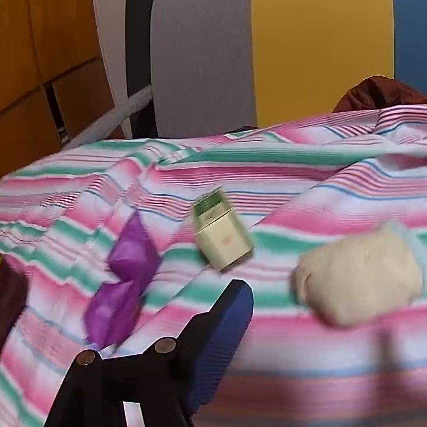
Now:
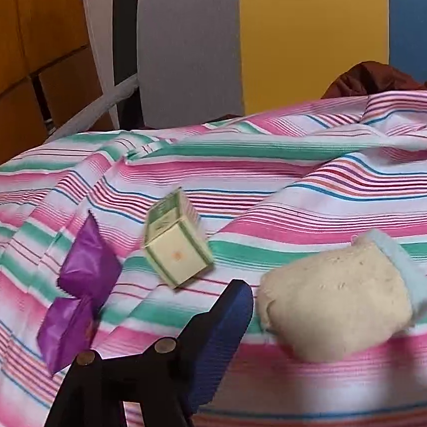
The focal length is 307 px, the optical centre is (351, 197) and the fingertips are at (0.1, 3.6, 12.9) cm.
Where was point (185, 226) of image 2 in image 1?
[233, 216]
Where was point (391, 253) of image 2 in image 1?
[405, 238]
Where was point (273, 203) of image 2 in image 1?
[301, 201]
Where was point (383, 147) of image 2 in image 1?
[394, 154]
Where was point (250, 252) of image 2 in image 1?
[284, 241]
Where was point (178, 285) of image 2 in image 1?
[222, 268]
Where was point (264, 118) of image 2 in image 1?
[284, 129]
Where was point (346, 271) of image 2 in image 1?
[369, 249]
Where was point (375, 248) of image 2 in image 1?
[392, 233]
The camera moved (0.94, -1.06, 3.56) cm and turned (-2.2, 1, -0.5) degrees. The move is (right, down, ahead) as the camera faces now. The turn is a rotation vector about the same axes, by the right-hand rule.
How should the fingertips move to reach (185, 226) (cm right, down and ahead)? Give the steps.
Same point in image 1: (233, 216)
Lens distortion: too large to triangulate
Depth by eye ~ 13.6 cm
Right of the camera ~ -8.2 cm
Down from the camera ~ 1.4 cm
Offset = (right, down, depth) - fingertips = (-8.2, 1.4, 13.6) - (0.1, 3.6, 12.9) = (-8.3, -2.2, 0.7) cm
If I closed now, would that point be between the fingertips? no
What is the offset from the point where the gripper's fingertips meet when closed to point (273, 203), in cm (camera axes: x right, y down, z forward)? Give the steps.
Same point in image 1: (301, 201)
Lens distortion: too large to triangulate
Depth by eye ~ 19.3 cm
Right of the camera = (x - centre x) * depth / focal length = (273 - 351) * 19.3 / 307 = -4.9 cm
Down from the camera = (y - centre y) * depth / focal length = (203 - 197) * 19.3 / 307 = 0.4 cm
Offset = (right, down, depth) - fingertips = (-4.9, 0.4, 19.3) - (0.1, 3.6, 12.9) = (-5.0, -3.2, 6.4) cm
If I closed now, would that point be between the fingertips? no
